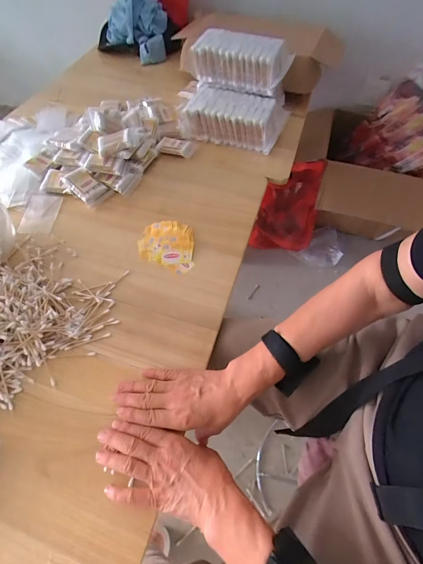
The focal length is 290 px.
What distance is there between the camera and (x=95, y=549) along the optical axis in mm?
332

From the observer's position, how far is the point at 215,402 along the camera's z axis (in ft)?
1.20

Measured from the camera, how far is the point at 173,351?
1.481 ft

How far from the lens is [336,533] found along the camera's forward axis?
330mm

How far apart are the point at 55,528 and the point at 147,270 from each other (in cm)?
36.9

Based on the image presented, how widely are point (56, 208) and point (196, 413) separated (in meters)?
0.50

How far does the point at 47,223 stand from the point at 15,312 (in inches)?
8.42

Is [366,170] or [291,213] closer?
[366,170]

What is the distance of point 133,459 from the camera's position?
13.84 inches

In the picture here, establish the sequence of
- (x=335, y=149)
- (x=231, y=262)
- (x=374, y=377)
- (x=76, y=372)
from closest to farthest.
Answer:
(x=374, y=377), (x=76, y=372), (x=231, y=262), (x=335, y=149)

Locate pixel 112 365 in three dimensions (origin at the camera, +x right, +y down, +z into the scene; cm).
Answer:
(-15.0, 12.6, 44.0)

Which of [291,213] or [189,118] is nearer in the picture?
[189,118]

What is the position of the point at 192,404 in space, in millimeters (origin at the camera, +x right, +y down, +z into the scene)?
(-24, 158, 375)

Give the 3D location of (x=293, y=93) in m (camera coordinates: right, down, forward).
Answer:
(0.217, -0.500, 0.771)

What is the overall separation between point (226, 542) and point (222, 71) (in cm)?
86.5

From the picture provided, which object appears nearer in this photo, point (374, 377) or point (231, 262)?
point (374, 377)

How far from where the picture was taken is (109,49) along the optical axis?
1.04 metres

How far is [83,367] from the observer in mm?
439

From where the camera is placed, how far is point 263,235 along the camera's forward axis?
1162mm

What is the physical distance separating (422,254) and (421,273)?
0.058ft

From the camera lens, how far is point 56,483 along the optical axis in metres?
0.36

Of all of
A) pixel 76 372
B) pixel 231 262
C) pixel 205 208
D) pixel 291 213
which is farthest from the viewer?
pixel 291 213

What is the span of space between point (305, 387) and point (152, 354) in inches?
9.30
